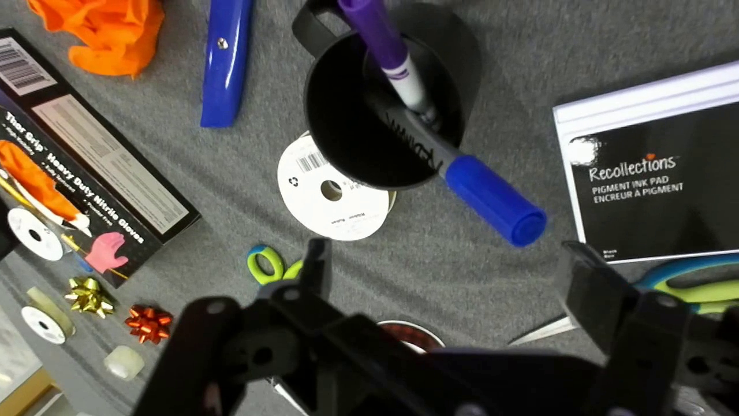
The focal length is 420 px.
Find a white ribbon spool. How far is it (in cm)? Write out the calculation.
Pixel: (312, 190)
Opposite edges: (279, 160), (378, 228)
Span in pixels = sqrt((378 - 279)^2 + (228 - 160)^2) = 120 px
Actual span ≈ 10.2 cm
Depth = focal length * actual span / span in pixels = 420 * 10.2 / 120 = 35.7 cm
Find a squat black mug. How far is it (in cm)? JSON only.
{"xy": [341, 110], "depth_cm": 24.5}
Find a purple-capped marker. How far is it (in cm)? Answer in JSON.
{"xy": [378, 35], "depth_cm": 16.1}
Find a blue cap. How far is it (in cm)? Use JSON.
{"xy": [491, 197], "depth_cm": 15.8}
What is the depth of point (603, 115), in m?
0.257
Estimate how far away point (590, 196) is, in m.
0.281
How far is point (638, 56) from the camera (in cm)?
24.3
